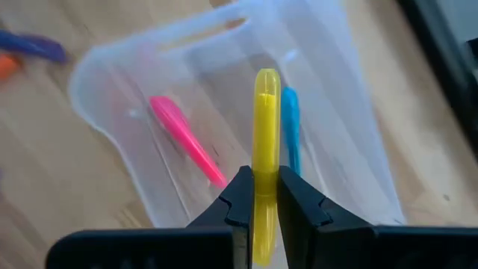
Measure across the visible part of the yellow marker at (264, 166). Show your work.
Physical span ≈ 1.1 cm
Opposite edges: (251, 166), (277, 167)
Span in pixels = √((277 − 251)² + (167 − 166)²) = 26 px
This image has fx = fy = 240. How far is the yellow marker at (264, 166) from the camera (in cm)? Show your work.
Distance from the camera = focal length × physical span ÷ span in pixels = 240 × 1.1 ÷ 26 = 10.2 cm
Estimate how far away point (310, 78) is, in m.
0.202
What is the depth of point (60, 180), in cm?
18.3
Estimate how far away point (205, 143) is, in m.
0.195
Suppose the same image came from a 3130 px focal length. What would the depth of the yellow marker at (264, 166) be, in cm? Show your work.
Distance from the camera = focal length × physical span ÷ span in pixels = 3130 × 1.1 ÷ 26 = 132.4 cm
